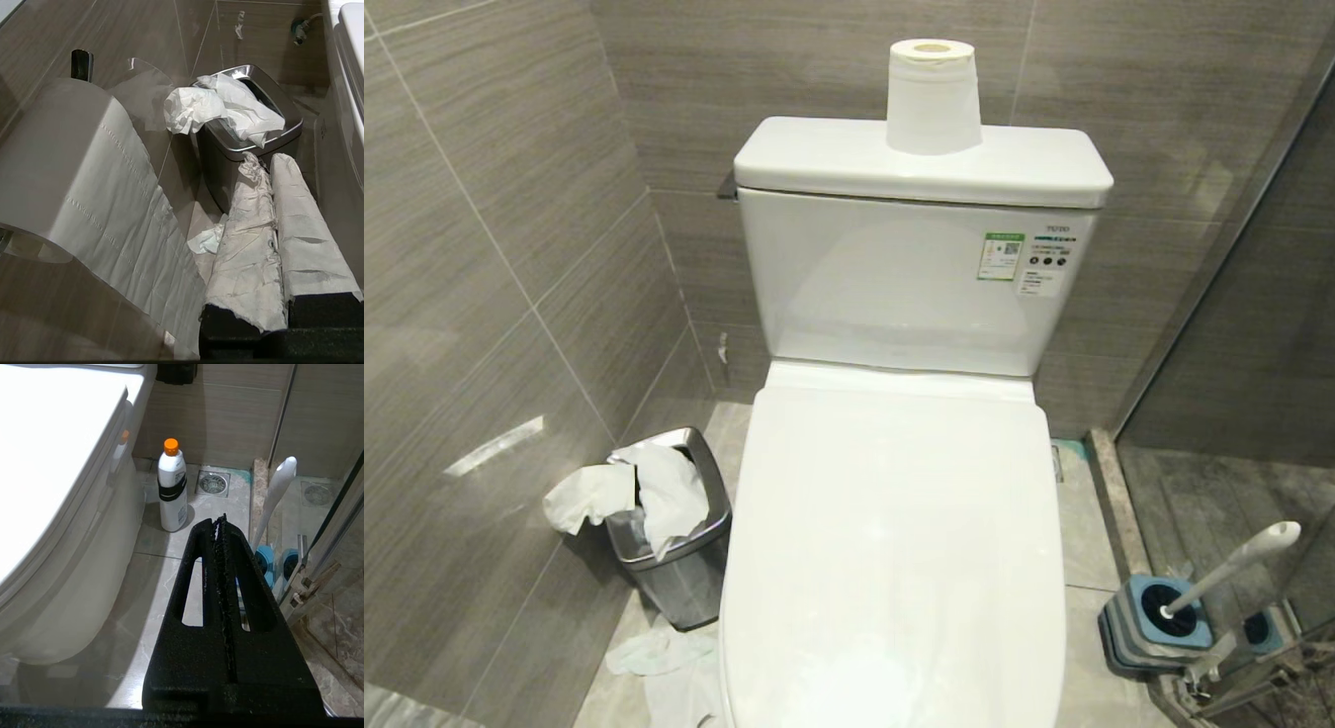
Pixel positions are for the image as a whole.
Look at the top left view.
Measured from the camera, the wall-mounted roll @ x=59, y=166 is 18.7 cm away.
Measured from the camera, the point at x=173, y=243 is 35.8 cm away.
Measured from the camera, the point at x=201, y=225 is 83.2 cm away.
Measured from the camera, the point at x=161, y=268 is 33.1 cm away.
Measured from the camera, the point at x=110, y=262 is 23.0 cm away.
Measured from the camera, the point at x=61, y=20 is 30.0 cm away.
